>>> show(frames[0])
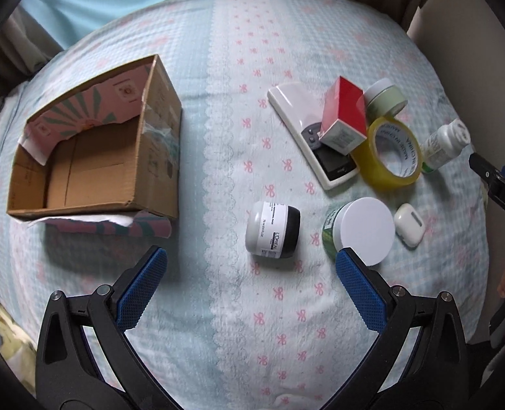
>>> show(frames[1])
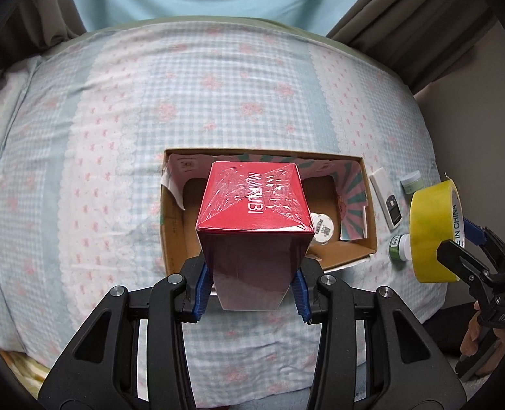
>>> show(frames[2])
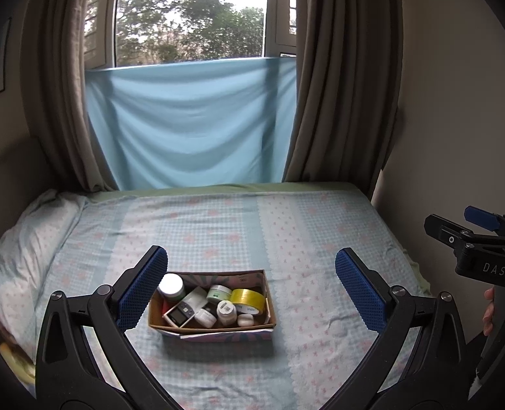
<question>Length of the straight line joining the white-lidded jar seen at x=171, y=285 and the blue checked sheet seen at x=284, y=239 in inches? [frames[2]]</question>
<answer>18.7 inches</answer>
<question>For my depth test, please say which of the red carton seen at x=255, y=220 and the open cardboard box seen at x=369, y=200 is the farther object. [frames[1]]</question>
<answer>The open cardboard box</answer>
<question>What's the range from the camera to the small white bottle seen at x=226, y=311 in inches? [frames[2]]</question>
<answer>18.2 inches</answer>
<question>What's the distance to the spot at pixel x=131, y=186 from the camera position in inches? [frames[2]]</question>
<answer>41.5 inches</answer>
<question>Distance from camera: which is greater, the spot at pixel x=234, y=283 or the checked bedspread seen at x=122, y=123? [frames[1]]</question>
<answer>The checked bedspread seen at x=122, y=123</answer>
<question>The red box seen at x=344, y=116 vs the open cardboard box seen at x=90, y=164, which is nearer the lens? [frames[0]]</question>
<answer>The red box</answer>
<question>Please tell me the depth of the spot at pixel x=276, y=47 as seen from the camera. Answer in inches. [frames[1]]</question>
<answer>17.8 inches</answer>
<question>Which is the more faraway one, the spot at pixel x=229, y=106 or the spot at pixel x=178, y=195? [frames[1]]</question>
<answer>The spot at pixel x=229, y=106</answer>
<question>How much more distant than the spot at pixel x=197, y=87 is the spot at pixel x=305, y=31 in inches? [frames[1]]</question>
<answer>4.6 inches</answer>
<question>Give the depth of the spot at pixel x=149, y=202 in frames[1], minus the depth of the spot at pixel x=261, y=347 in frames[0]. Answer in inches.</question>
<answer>5.0 inches</answer>
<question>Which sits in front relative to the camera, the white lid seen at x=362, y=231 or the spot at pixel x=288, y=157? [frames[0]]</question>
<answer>The white lid seen at x=362, y=231</answer>
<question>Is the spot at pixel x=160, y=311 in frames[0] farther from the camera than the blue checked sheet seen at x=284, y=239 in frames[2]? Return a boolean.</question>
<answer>False</answer>
